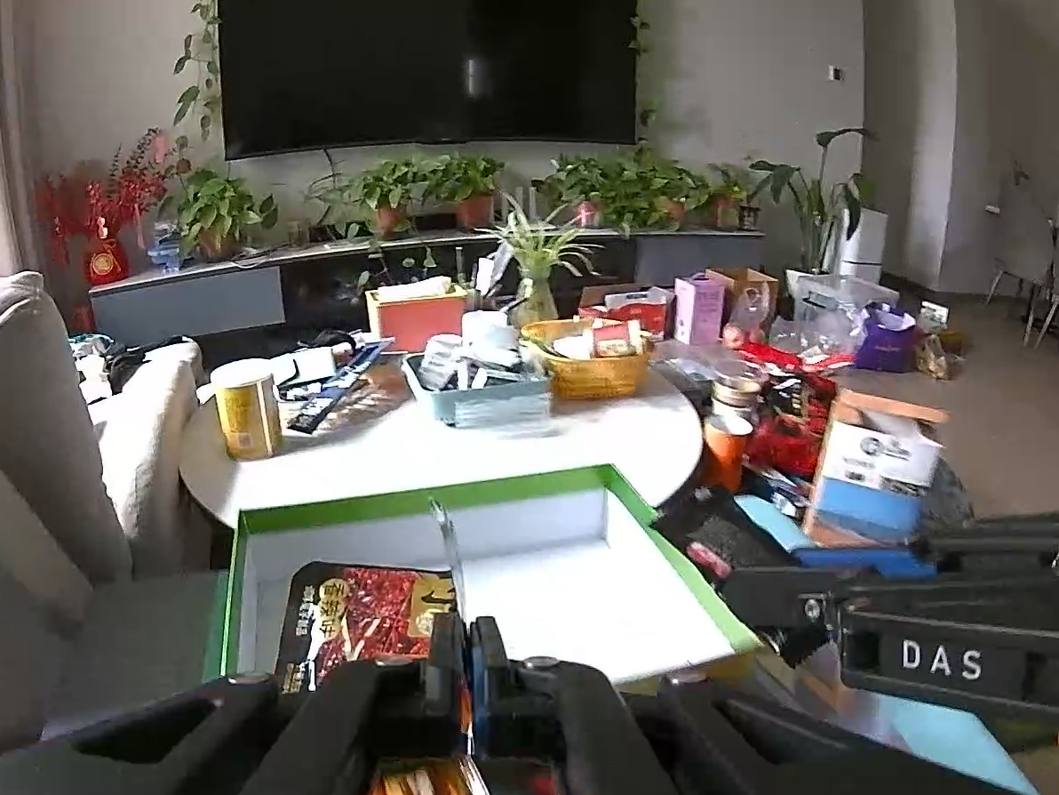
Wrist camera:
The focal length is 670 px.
Let me know the depth of the blue tray. Roughly is fine. Tell me briefly.
The camera sees the blue tray at a depth of 89 centimetres.
What's the range from the camera to the round white table near (546, 432)? Roughly is fine. Tell me briefly.
Along the camera's viewing axis, the round white table near (546, 432) is 91 centimetres out.
Find the yellow basket. Give the pixel, then the depth in centimeters.
(595, 365), 97 centimetres
Measure longest side of the yellow can. Roughly is fine. Tell me briefly.
The longest side of the yellow can is approximately 13 centimetres.
